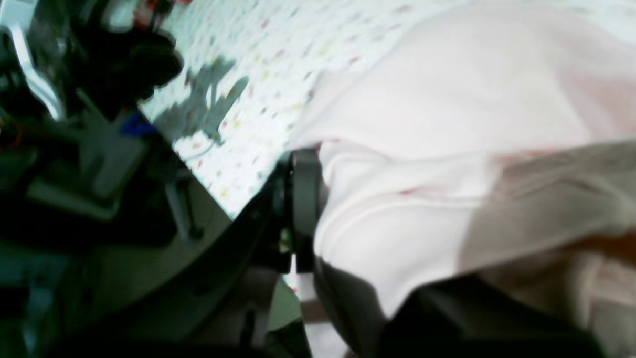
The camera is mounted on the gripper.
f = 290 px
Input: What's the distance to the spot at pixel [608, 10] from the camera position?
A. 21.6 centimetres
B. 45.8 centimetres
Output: A.
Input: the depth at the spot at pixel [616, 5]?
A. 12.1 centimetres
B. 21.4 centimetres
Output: B.
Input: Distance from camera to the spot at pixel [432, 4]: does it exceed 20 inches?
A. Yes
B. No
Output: B.
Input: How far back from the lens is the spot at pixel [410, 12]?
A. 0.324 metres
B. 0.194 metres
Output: A.
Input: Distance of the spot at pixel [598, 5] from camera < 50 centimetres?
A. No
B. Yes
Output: B.
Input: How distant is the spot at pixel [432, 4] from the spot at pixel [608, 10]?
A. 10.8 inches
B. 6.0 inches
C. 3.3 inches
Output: B.
